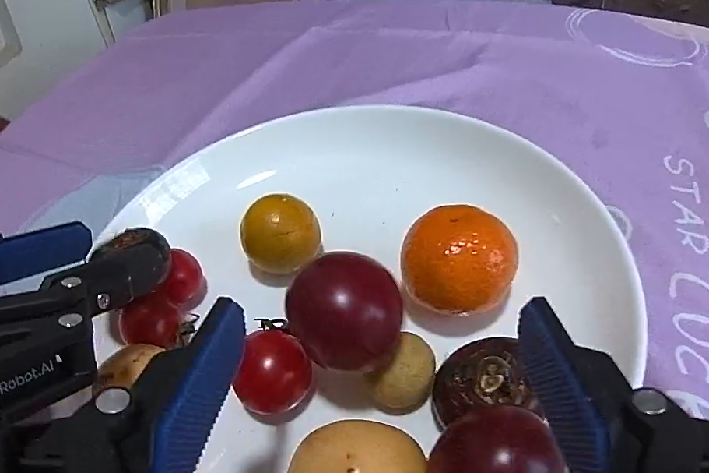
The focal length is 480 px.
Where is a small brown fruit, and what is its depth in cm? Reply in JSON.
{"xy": [484, 377], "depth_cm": 15.1}
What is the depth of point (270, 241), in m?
0.211
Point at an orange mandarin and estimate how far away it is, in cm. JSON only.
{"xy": [459, 257], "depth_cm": 17.6}
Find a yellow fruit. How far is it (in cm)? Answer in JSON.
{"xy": [279, 234], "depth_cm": 21.1}
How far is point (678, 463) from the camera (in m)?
0.051
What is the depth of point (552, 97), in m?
0.340
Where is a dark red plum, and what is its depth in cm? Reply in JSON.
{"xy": [345, 310], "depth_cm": 13.8}
